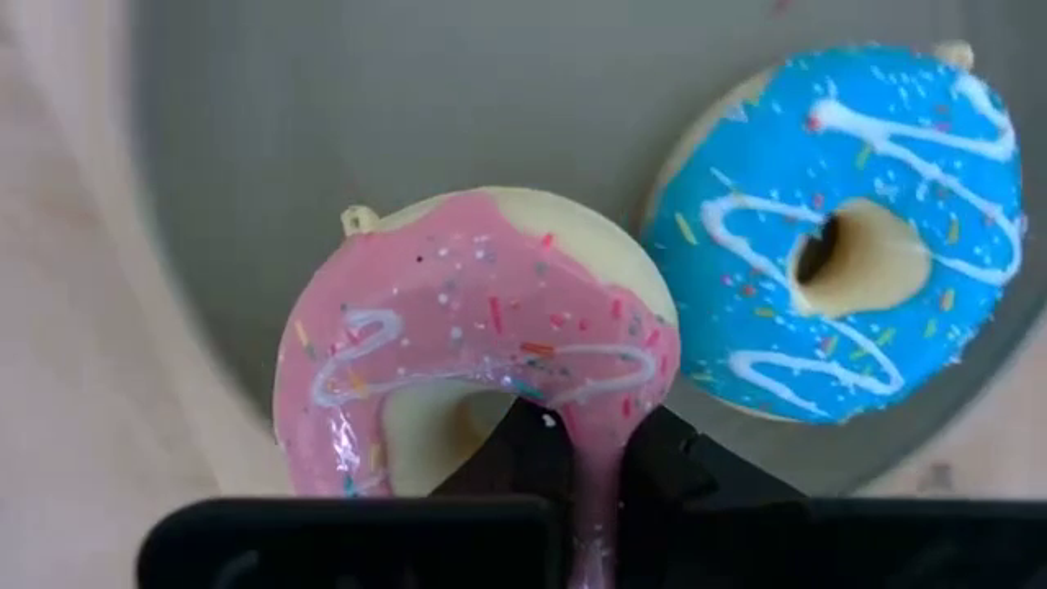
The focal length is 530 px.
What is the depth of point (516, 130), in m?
0.12
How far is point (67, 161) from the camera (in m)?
0.12
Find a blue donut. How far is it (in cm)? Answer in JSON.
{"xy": [871, 123], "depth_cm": 9.6}
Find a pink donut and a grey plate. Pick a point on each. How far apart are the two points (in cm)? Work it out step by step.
Pink donut: pixel (452, 295), depth ≈ 7.9 cm
Grey plate: pixel (324, 105), depth ≈ 11.2 cm
Difference across the image ≈ 5.2 cm
Depth difference = 11.2 - 7.9 = 3.3 cm
Total distance = √(difference across the image² + depth difference²) = √(5.2² + 3.3²) = 6.2 cm
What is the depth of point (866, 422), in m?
0.15
